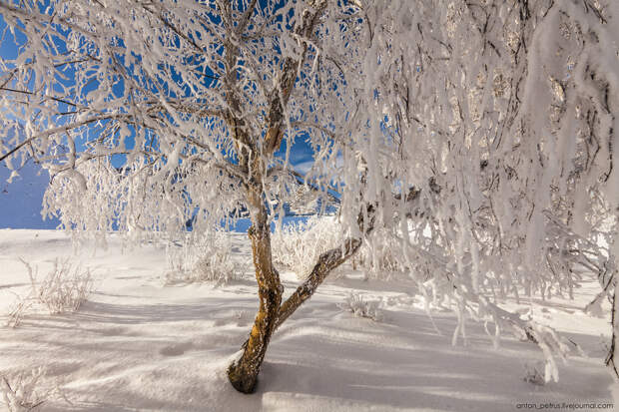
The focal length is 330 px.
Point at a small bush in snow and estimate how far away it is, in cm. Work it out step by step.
Location: (52, 290)
Edge pixels: (8, 311), (90, 272)
Apparent span = sqrt((90 - 8)^2 + (311 - 272)^2) = 91 px
True span ≈ 120.7 cm
Depth = focal length * true span / apparent span = 330 * 120.7 / 91 = 437.7 cm
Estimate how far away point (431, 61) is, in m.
1.80
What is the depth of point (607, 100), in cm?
149.3
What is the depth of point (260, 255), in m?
2.92
